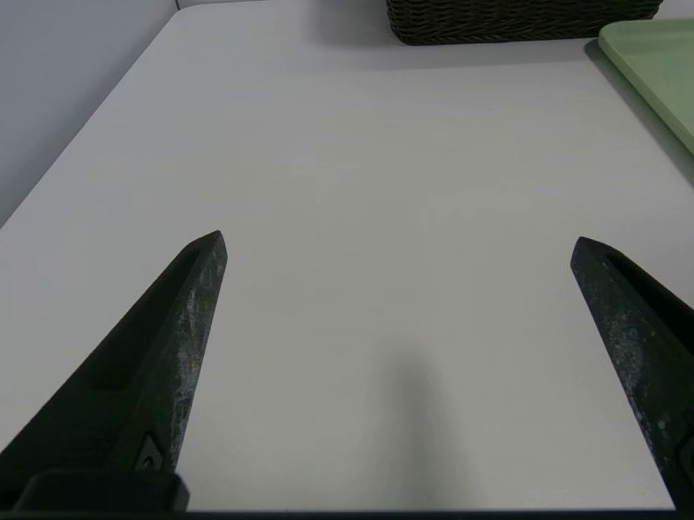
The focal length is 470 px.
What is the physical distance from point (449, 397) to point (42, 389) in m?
0.174

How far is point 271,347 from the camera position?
0.210 metres

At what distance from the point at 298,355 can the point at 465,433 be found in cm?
7.7

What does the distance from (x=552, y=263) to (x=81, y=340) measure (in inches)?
9.12

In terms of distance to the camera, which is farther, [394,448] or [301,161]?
[301,161]

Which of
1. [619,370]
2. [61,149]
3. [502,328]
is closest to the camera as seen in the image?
[619,370]

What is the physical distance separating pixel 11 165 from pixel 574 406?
363 mm

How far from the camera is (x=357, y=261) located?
0.243m

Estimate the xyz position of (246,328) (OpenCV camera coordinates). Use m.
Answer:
(-0.047, 0.032, 0.219)

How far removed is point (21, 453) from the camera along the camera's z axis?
0.064 metres

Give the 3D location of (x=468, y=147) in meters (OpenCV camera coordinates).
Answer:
(0.082, -0.075, 0.310)

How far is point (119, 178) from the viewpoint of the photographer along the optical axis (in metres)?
0.315

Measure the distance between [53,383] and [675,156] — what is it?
1.198ft

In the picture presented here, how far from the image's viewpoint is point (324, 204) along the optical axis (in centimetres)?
27.9

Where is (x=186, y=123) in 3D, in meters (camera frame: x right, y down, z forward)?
(-0.123, -0.105, 0.362)

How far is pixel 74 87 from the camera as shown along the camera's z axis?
0.383m

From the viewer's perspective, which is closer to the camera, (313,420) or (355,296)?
(313,420)

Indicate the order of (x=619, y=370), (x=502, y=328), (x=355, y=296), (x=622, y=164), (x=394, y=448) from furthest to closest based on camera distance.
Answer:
(x=622, y=164) → (x=355, y=296) → (x=502, y=328) → (x=394, y=448) → (x=619, y=370)

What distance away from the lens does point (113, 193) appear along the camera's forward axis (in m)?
0.304

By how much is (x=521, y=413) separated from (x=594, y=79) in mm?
306

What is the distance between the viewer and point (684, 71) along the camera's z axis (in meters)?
0.359

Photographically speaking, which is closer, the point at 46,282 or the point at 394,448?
the point at 394,448

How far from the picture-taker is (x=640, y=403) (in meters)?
0.091
